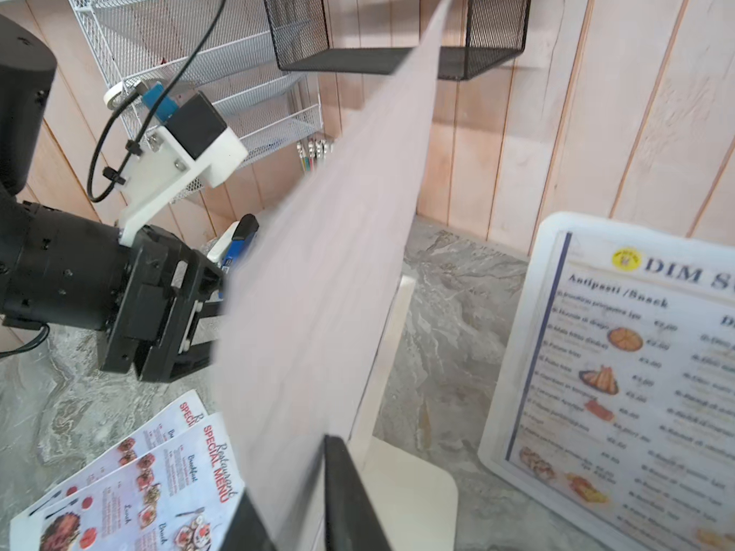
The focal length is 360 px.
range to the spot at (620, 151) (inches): 18
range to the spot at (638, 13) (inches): 15
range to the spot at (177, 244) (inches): 7
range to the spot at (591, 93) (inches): 18
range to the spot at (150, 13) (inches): 18
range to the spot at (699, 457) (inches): 11
